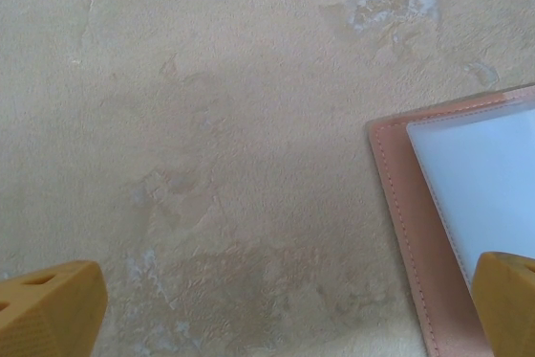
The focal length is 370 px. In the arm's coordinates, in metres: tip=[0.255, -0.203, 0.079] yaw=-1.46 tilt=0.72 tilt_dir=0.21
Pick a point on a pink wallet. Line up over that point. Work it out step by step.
Pink wallet: at (456, 344)
Going straight down, the gripper lands at: (297, 257)
Offset right in the picture ≈ 0.061 m
Offset up in the picture ≈ -0.032 m
Picture right, in the arm's axes = (cos(yaw), sin(yaw)) = (cos(-1.46), sin(-1.46)) = (0.111, -0.994)
Picture up, in the arm's axes = (-sin(yaw), cos(yaw)) = (0.994, 0.111)
Move = offset right × picture right + offset up × picture up = 0.061 × (0.111, -0.994) + (-0.032) × (0.994, 0.111) = (-0.025, -0.064) m
Target = tip + move = (0.255, -0.203) + (-0.025, -0.064) = (0.230, -0.267) m
Length of the move = √((-0.025)² + (-0.064)²) = 0.069 m
Lined up before moving (within 0.02 m)? 0.069 ≥ 0.02, so no
